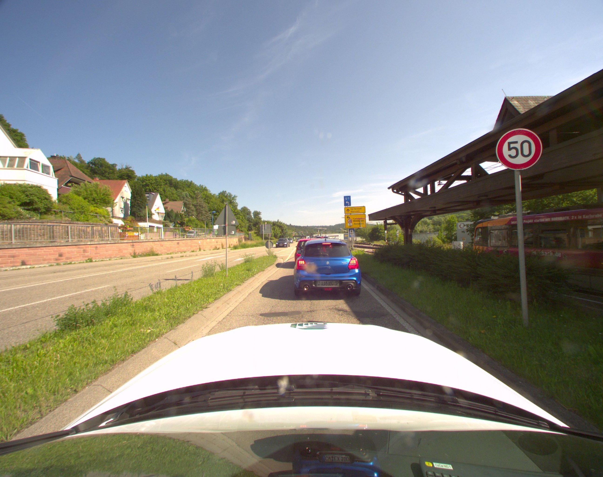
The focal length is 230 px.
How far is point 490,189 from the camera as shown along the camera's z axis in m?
5.76

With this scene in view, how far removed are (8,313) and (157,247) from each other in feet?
53.8

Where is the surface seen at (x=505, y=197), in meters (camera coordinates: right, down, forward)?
(6.59, -1.30, 7.45)

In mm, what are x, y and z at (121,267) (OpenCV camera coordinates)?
(-10017, 1657, 12292)

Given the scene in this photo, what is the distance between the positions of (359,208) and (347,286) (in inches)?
583

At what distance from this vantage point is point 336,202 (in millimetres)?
19579

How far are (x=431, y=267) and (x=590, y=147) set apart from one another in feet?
14.4

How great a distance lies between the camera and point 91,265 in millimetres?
12595

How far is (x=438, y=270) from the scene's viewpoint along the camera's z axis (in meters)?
7.02

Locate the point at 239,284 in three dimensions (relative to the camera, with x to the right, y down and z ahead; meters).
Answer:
(-1.98, 1.40, 6.74)

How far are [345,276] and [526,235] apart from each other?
1939cm

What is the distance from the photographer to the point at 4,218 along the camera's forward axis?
610 inches

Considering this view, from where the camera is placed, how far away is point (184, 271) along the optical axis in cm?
1074

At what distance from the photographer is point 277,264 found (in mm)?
12333

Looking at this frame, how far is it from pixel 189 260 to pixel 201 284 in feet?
36.7

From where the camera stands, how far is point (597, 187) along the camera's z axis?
5.94 metres

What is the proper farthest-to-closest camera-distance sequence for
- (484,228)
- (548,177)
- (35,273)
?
(484,228)
(35,273)
(548,177)

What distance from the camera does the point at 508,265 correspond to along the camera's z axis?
4.51 meters

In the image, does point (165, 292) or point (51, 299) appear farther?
point (51, 299)

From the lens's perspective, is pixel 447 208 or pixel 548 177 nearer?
pixel 548 177

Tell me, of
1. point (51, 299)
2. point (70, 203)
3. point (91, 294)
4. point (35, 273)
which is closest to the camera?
point (51, 299)

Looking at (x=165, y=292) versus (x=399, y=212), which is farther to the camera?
(x=399, y=212)

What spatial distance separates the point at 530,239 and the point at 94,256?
1175 inches
